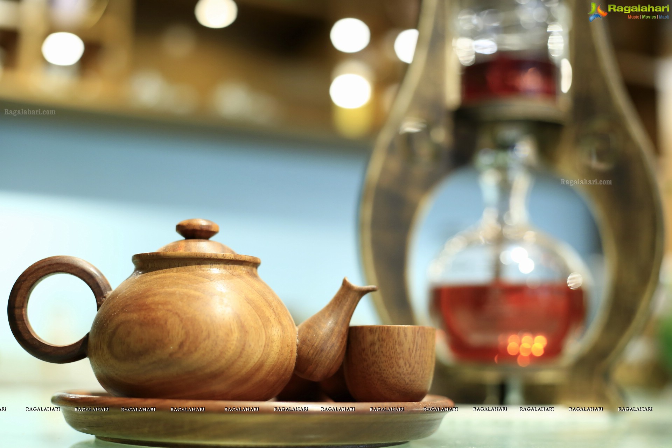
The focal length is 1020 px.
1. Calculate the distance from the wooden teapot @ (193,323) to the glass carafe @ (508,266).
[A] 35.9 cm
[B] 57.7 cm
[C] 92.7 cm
A
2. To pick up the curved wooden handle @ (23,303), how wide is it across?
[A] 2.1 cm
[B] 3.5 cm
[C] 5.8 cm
C
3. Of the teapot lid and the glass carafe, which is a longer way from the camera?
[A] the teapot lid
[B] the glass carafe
B
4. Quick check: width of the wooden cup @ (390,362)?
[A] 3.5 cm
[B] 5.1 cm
B
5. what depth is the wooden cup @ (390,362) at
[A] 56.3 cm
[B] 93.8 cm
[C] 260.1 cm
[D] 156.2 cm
A
